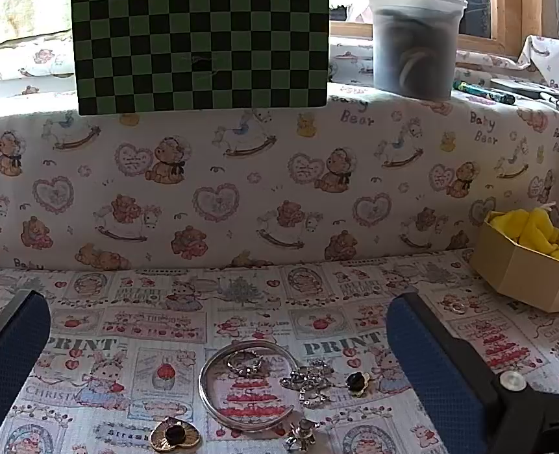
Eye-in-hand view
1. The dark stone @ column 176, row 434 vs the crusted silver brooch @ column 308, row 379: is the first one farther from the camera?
No
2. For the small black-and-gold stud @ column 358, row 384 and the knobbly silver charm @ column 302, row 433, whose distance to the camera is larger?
The small black-and-gold stud
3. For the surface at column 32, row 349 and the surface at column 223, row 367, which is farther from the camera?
The surface at column 223, row 367
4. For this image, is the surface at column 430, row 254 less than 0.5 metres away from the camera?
Yes
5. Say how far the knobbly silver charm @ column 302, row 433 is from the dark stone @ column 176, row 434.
0.065 metres
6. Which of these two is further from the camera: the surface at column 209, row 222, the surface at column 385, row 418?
The surface at column 209, row 222
